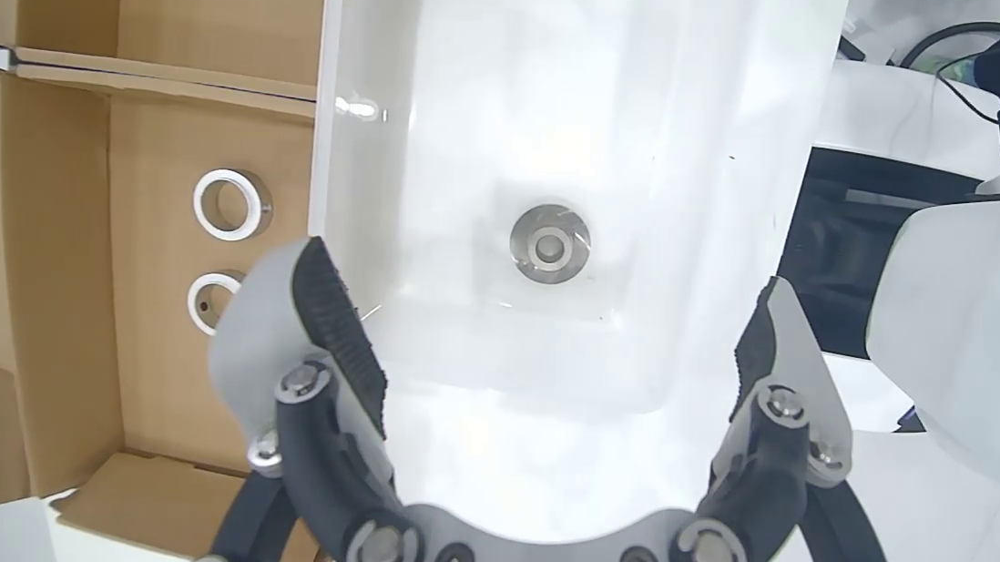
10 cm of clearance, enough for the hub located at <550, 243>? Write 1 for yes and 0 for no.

1

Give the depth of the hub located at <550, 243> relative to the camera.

29.3 cm

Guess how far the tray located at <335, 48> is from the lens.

20.1 cm

